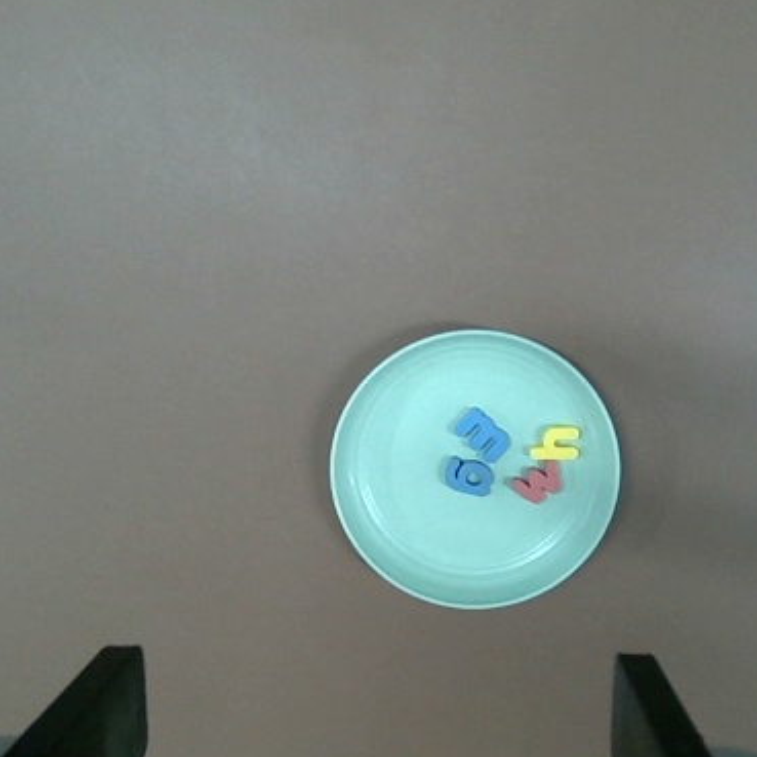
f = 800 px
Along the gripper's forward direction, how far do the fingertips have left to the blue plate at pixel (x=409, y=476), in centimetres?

Still 40.7 centimetres.

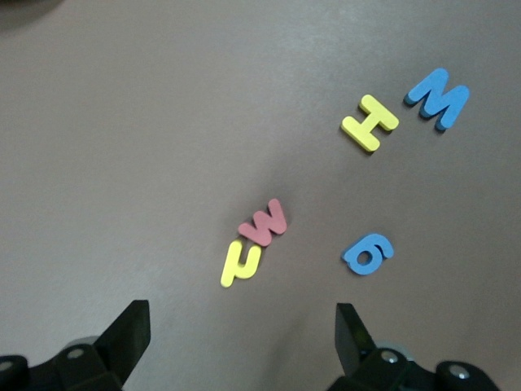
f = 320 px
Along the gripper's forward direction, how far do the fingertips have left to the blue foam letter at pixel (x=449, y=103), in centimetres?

Still 7.1 centimetres.

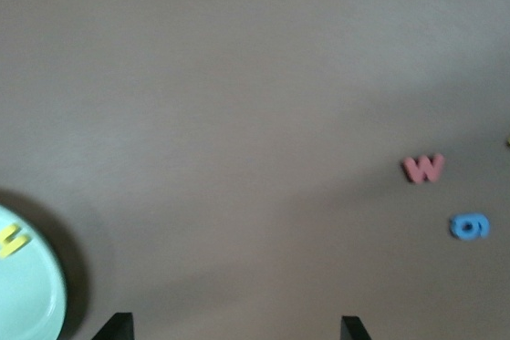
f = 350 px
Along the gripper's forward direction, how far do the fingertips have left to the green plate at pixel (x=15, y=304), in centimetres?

Still 20.3 centimetres.

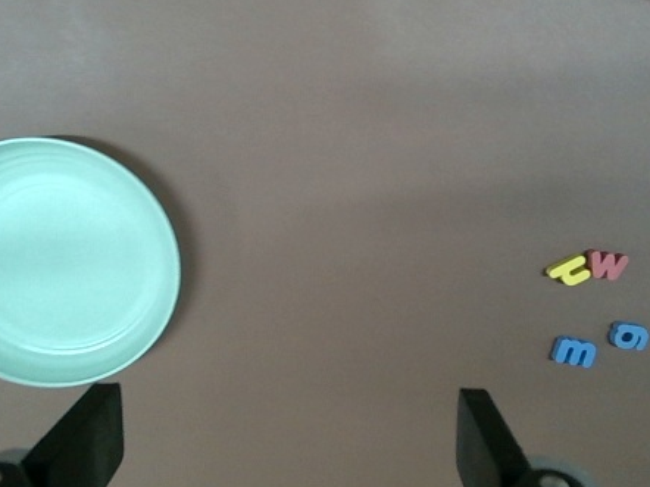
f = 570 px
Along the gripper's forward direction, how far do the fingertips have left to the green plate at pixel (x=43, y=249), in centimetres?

Still 28.4 centimetres.

